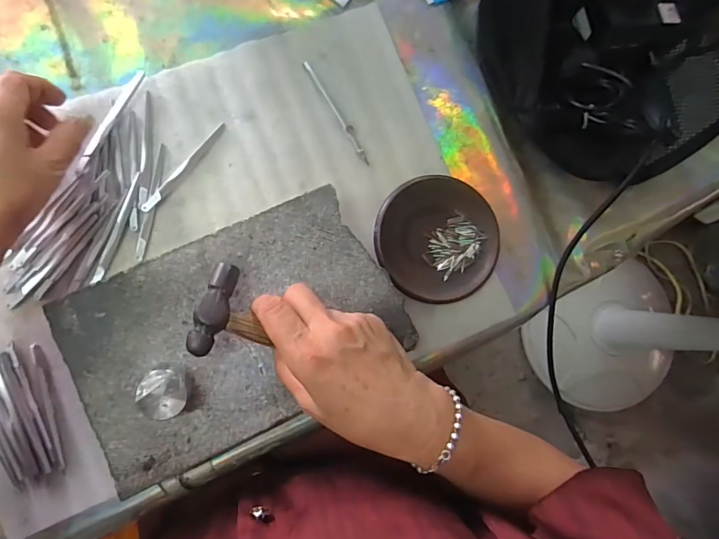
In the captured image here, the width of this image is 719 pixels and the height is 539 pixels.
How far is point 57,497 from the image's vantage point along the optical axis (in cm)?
33.7

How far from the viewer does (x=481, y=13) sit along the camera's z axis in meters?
0.45

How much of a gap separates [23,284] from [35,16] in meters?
0.23

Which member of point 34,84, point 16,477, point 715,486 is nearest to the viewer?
point 34,84

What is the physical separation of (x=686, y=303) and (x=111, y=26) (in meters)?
1.27

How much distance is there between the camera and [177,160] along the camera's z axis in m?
0.37

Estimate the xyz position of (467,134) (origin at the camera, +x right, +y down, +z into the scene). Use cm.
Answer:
(10.3, -13.0, 42.5)

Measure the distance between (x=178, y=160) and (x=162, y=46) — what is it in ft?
0.34

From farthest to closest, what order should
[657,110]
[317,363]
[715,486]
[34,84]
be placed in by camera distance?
[715,486], [657,110], [34,84], [317,363]

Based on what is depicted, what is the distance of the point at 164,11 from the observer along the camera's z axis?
0.38 metres

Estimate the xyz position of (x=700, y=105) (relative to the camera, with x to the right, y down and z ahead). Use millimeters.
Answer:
(345, -167, 463)

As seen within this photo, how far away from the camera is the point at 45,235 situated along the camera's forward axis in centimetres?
33.7

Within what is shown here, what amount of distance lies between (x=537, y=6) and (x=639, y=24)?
10.0 centimetres

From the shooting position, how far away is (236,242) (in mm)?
321

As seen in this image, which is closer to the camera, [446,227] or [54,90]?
[54,90]

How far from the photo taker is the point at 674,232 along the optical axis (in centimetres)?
108.0

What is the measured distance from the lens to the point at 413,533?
0.25 metres

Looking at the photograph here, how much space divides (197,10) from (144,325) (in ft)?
0.94

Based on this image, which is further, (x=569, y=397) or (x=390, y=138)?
(x=569, y=397)

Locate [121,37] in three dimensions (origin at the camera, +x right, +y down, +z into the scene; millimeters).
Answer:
(-208, -203, 364)

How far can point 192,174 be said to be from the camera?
370 millimetres

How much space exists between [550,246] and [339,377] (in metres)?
0.28

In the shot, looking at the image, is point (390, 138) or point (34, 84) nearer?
point (34, 84)
